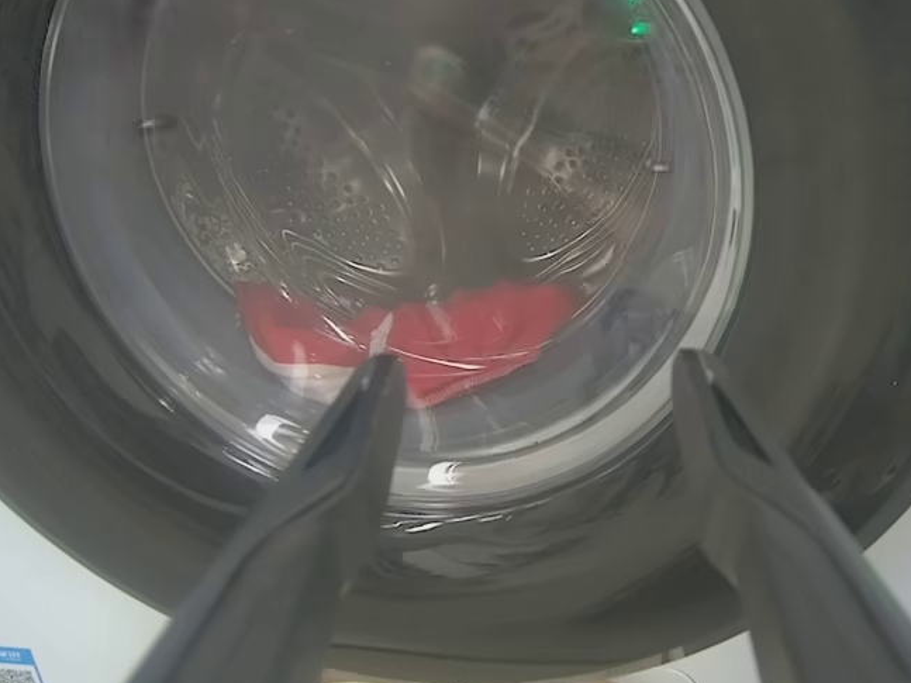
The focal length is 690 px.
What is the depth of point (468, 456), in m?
0.382
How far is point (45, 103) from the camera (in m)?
0.286
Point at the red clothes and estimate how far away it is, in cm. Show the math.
Pixel: (441, 326)
Endpoints: (256, 347), (547, 342)
Size in the image = √((547 - 256)² + (347 - 342)²) = 291 px
True size ≈ 16.3 cm
Depth = focal length · true size / size in the image = 690 · 16.3 / 291 = 38.6 cm
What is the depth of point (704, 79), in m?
0.291
